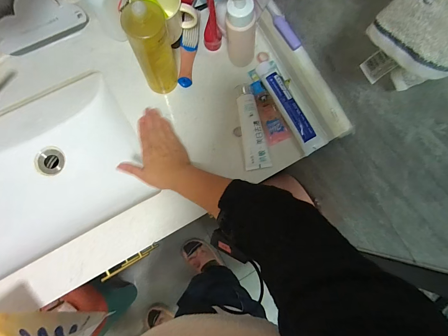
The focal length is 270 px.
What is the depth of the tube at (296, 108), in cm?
55.6
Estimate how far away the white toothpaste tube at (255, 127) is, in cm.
53.8
